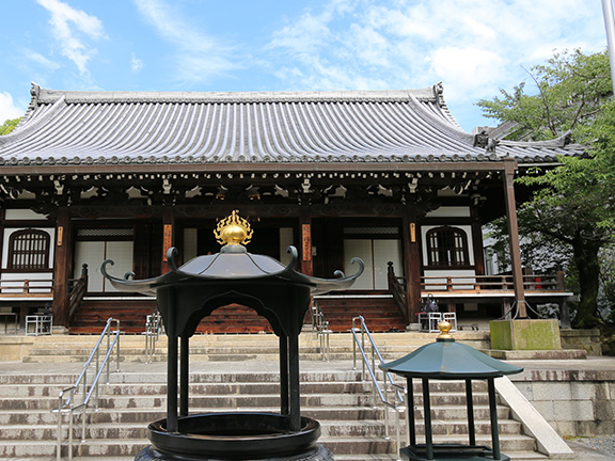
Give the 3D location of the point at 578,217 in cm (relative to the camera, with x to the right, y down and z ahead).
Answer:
(723, -36, 1479)

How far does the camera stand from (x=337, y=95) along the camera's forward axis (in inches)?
834

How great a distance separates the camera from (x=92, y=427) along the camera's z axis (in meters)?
6.49

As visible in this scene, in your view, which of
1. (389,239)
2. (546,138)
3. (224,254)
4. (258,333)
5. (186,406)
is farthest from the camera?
(546,138)

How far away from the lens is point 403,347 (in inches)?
443

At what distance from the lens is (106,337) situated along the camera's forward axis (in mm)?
11677

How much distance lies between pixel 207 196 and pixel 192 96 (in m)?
8.20

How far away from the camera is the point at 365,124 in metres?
18.4

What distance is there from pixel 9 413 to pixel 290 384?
211 inches

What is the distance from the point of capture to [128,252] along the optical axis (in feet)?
47.7

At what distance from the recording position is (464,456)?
12.0 ft

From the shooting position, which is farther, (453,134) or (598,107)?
(598,107)

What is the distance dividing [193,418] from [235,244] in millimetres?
1490

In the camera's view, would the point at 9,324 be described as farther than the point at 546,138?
No

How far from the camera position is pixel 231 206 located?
1363 cm

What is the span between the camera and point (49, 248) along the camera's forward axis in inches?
543

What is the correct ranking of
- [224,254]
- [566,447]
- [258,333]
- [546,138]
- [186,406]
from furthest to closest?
1. [546,138]
2. [258,333]
3. [566,447]
4. [186,406]
5. [224,254]

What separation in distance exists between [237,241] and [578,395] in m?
6.89

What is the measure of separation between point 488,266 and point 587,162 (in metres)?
21.9

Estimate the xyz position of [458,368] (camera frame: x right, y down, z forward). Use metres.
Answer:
(0.96, 0.90, 3.43)

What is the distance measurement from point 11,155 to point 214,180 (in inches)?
215

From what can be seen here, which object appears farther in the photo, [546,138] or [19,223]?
[546,138]

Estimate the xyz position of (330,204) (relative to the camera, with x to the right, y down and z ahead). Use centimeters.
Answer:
(57, -70, 1378)
